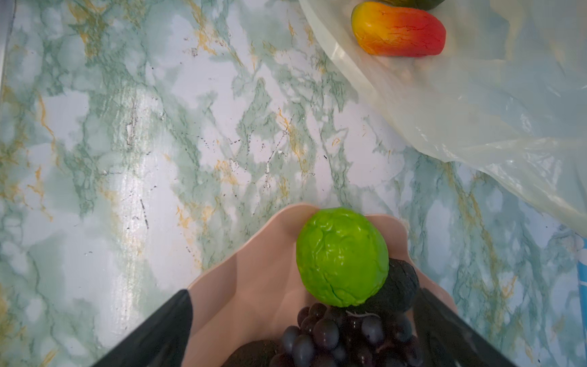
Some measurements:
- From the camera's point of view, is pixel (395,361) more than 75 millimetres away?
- Yes.
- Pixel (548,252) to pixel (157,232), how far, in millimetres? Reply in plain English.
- Best guess: 516 millimetres.
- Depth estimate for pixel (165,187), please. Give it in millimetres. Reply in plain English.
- The camera is 231 millimetres from pixel (165,187).
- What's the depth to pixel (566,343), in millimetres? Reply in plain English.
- It's about 319 millimetres away.
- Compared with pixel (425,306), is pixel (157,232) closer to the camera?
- No.
